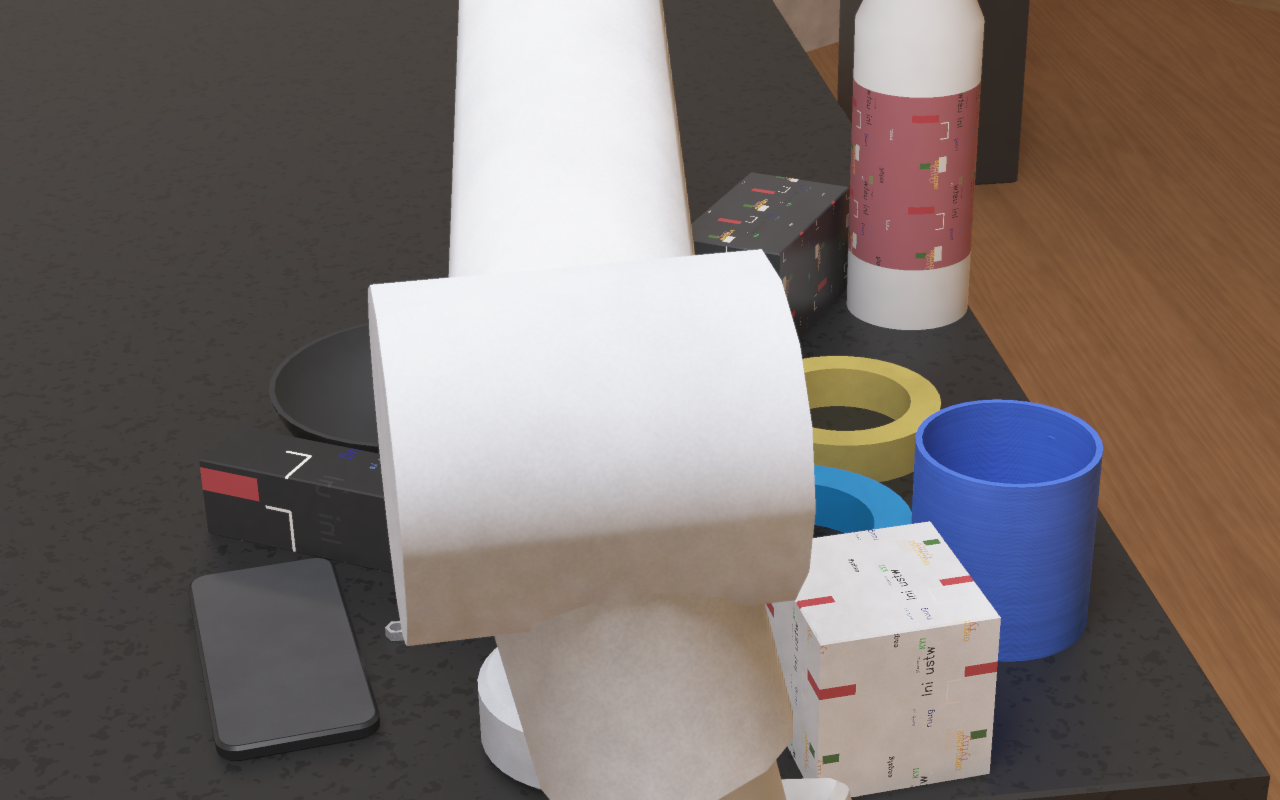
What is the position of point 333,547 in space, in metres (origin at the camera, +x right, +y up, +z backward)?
(-0.155, -0.074, -1.063)

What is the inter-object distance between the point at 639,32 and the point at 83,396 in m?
0.80

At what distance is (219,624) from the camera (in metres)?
1.00

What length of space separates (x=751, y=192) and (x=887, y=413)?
0.19 metres

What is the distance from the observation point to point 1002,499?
3.082 feet

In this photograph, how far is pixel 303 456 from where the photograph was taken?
107.4cm

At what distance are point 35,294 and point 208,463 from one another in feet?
1.18

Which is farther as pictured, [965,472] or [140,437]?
[140,437]

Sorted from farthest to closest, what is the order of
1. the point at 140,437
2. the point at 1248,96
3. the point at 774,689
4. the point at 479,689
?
the point at 1248,96 > the point at 140,437 > the point at 479,689 > the point at 774,689

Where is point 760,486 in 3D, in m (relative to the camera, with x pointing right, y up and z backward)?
(0.022, -0.016, -0.392)

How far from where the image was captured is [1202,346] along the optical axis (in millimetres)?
3265

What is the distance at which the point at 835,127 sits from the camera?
5.337ft

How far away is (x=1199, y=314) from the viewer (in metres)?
3.37

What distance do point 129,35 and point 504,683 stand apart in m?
1.13

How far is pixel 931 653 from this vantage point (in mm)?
865

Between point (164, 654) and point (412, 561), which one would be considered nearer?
point (412, 561)

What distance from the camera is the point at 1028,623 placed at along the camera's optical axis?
0.97m

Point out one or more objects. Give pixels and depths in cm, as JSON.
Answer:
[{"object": "box", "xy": [888, 662], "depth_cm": 86.2}]
